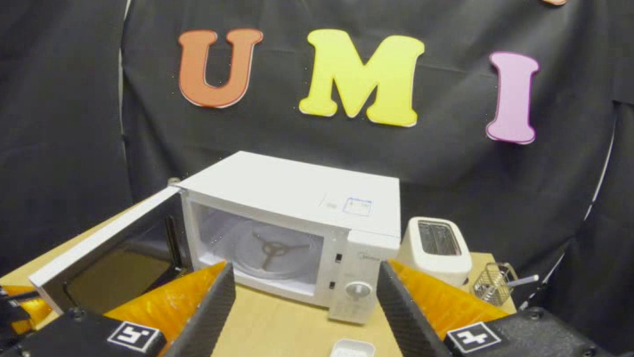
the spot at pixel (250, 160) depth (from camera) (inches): 27
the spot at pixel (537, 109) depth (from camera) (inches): 25
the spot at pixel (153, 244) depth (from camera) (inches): 17
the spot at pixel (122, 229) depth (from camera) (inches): 14
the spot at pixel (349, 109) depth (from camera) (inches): 33
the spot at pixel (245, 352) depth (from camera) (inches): 16
